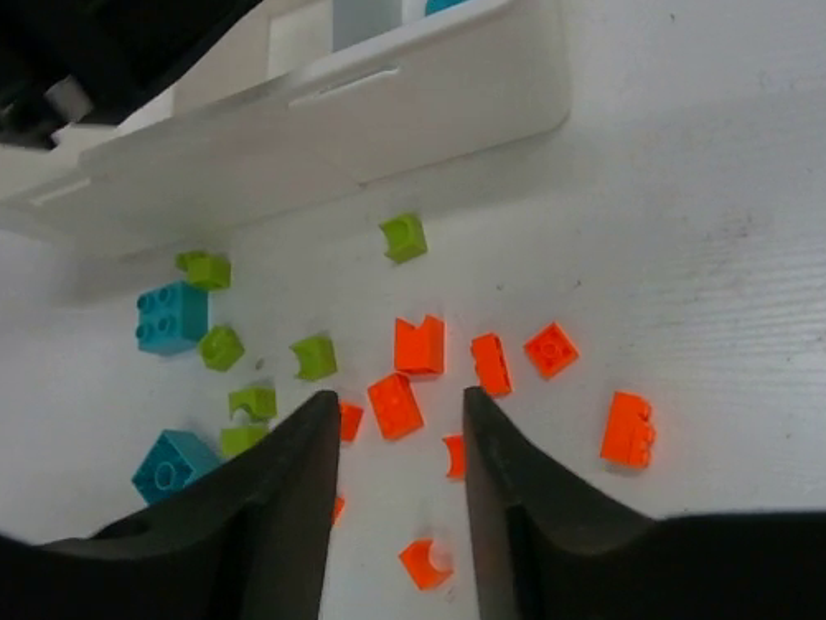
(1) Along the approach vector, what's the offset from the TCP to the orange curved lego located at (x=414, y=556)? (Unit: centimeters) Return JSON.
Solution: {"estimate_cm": 1.0}
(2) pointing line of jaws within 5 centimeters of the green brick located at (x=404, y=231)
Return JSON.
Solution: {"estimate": false}
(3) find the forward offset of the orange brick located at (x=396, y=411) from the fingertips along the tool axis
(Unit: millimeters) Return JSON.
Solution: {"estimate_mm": 64}
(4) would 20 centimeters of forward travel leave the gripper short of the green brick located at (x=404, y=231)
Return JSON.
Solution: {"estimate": false}
